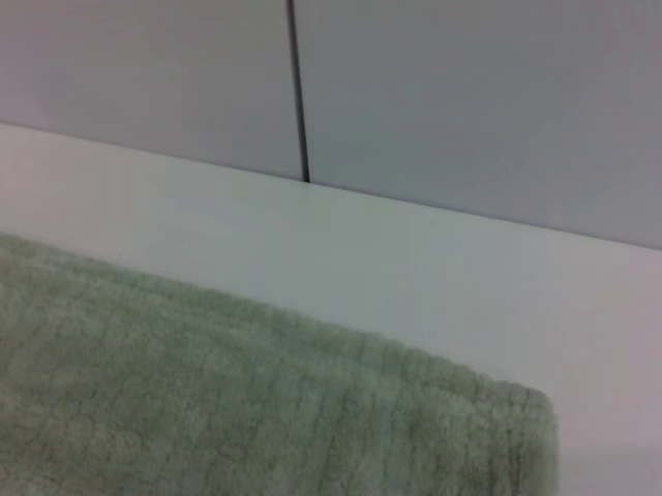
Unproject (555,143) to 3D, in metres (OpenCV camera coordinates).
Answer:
(0.087, -0.042, 0.251)

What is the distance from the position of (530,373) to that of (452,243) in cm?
7.1

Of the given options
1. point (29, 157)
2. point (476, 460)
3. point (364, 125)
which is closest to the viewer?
point (476, 460)

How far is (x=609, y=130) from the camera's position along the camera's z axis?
0.239m

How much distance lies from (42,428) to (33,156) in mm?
165

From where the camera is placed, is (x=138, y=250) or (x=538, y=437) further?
(x=138, y=250)

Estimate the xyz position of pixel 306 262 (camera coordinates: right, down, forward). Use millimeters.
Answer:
(-14, 6, 276)

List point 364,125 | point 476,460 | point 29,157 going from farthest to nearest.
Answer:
point 29,157 → point 364,125 → point 476,460

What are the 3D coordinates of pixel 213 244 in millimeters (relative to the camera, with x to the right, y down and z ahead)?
(-57, -2, 284)

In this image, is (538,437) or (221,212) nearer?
(538,437)

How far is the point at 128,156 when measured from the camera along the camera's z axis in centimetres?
32.8

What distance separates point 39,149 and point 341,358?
0.208 meters

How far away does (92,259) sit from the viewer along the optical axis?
10.65 inches

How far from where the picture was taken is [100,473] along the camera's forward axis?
21.0cm

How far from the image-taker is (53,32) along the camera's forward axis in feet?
0.942

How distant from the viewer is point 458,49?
0.231 meters

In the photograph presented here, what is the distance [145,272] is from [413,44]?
146 millimetres

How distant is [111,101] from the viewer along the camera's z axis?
0.310m

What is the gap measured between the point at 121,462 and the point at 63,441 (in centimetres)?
2.3

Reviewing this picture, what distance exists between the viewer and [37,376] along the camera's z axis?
0.234 metres

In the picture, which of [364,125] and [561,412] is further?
[364,125]

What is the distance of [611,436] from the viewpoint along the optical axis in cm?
22.1

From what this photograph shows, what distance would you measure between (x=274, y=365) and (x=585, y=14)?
6.42 inches
